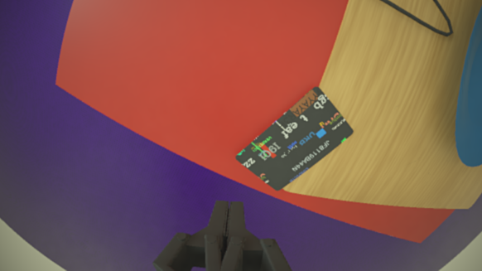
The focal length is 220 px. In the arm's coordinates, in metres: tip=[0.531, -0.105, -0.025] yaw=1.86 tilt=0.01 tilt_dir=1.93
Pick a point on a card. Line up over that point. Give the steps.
Card: pixel (296, 140)
Spot straight below the gripper: (234, 161)
Error right in the image ~ 0.048 m
Error up in the image ~ 0.024 m
Image right, in the arm's axes = (cos(yaw), sin(yaw)) = (cos(1.86), sin(1.86)) = (-0.285, 0.958)
Image up, in the arm's axes = (-sin(yaw), cos(yaw)) = (-0.958, -0.285)
Move = error right * image right + error up * image up = 0.048 * (-0.285, 0.958) + 0.024 * (-0.958, -0.285) = (-0.037, 0.039) m
Goal = tip + move = (0.531, -0.105) + (-0.037, 0.039) = (0.494, -0.066) m
Length of the move = sqrt((-0.037)**2 + 0.039**2) = 0.054 m
Lined up before the move (within 0.02 m)? 0.054 >= 0.02, so no
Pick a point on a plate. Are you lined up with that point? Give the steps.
Plate: pixel (481, 84)
Spot straight below the gripper: (234, 161)
Error right in the image ~ 0.261 m
Error up in the image ~ 0.094 m
Image right, in the arm's axes = (cos(yaw), sin(yaw)) = (cos(1.86), sin(1.86)) = (-0.285, 0.958)
Image up, in the arm's axes = (-sin(yaw), cos(yaw)) = (-0.958, -0.285)
Move = error right * image right + error up * image up = 0.261 * (-0.285, 0.958) + 0.094 * (-0.958, -0.285) = (-0.164, 0.223) m
Goal = tip + move = (0.531, -0.105) + (-0.164, 0.223) = (0.367, 0.118) m
Length of the move = sqrt((-0.164)**2 + 0.223**2) = 0.277 m
Lined up (within 0.02 m)? 0.277 >= 0.02, so no
